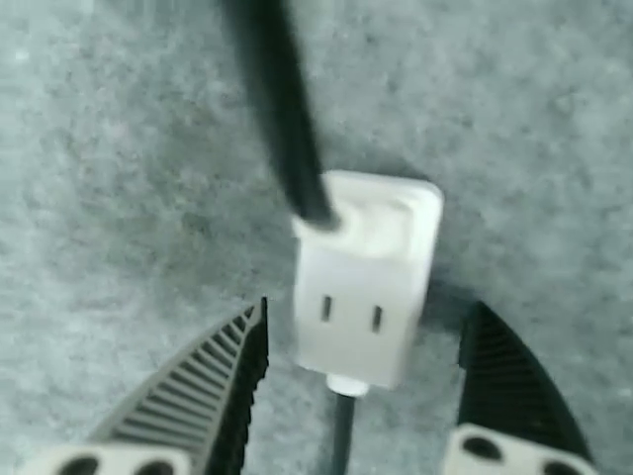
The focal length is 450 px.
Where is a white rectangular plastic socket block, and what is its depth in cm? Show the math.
Location: (361, 281)
Opposite edges: (336, 375), (375, 175)
Size in the image = √((375 − 336)² + (375 − 175)²) = 204 px
True size ≈ 5.1 cm
Depth = focal length × true size ÷ size in the image = 450 × 5.1 ÷ 204 = 11.2 cm
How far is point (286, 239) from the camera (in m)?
0.118
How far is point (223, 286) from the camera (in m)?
0.125
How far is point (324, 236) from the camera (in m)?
0.099
